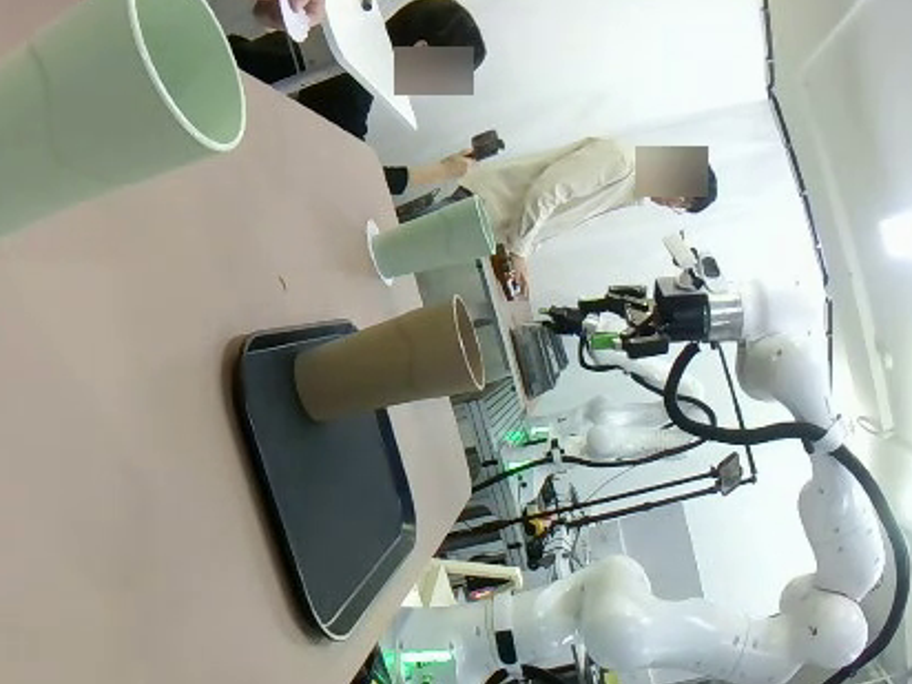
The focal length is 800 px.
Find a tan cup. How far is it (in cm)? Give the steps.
Pixel: (421, 355)
Opposite edges: (379, 324), (395, 404)
Size in the image = √((395 - 379)² + (404 - 324)²) = 82 px
Actual size ≈ 7.1 cm
Depth = focal length · actual size / size in the image = 800 · 7.1 / 82 = 69.3 cm
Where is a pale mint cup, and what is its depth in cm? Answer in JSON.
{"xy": [120, 94], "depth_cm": 25.4}
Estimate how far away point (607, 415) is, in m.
2.76
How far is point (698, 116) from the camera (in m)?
2.92
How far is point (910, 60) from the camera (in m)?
2.32
